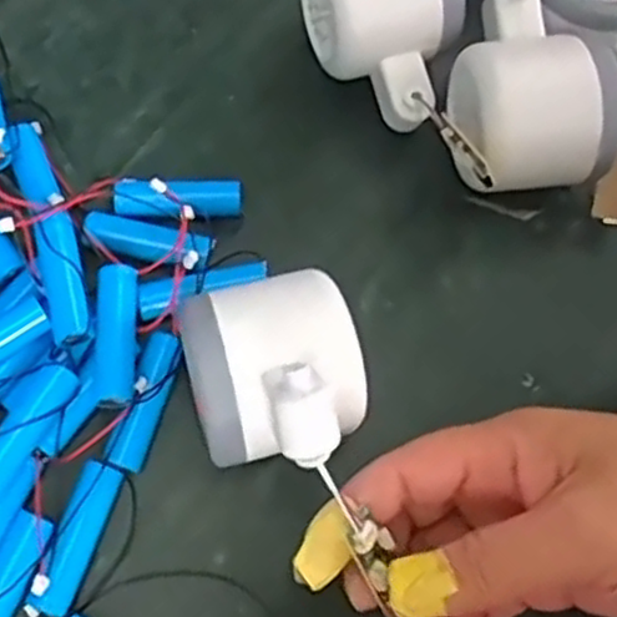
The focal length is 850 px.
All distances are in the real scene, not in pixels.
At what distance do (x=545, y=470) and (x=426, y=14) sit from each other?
18.3cm

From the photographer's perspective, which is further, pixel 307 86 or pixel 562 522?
pixel 307 86

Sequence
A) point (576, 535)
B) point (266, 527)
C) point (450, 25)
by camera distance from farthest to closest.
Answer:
1. point (450, 25)
2. point (266, 527)
3. point (576, 535)

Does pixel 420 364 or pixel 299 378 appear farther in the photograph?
pixel 420 364

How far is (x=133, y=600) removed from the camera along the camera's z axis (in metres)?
0.300

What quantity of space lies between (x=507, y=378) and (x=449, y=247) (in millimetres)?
57

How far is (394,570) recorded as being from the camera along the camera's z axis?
0.260 m

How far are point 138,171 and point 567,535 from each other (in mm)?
215

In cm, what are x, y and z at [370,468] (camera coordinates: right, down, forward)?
(2.0, 5.0, 27.5)

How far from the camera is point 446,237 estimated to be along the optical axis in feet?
1.151

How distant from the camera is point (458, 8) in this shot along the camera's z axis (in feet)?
1.110

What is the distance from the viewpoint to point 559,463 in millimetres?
258

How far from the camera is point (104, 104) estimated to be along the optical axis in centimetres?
35.9

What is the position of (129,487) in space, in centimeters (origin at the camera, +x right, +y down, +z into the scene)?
(-6.4, 6.4, 31.0)

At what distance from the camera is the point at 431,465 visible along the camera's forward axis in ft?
0.886

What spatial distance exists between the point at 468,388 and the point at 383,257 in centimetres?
6.1

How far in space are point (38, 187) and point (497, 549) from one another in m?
0.215

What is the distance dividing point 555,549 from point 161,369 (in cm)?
14.6

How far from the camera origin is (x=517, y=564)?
0.246 meters

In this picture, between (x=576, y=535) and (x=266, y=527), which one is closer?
(x=576, y=535)

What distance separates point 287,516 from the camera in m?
0.309

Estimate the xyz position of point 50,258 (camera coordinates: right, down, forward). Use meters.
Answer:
(-0.095, -0.018, 0.310)

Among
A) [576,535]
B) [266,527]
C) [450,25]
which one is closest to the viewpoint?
[576,535]
